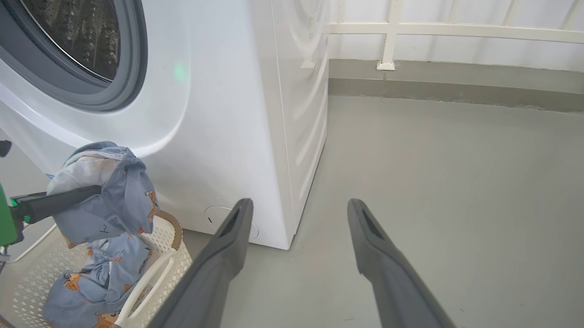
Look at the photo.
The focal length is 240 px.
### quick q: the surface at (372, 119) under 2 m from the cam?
yes

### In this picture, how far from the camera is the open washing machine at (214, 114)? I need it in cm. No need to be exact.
28 cm

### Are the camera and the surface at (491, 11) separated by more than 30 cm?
yes

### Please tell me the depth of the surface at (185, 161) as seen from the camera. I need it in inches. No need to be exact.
14 in

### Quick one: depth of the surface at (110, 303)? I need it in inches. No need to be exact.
15 in

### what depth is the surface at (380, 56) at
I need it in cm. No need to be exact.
103 cm

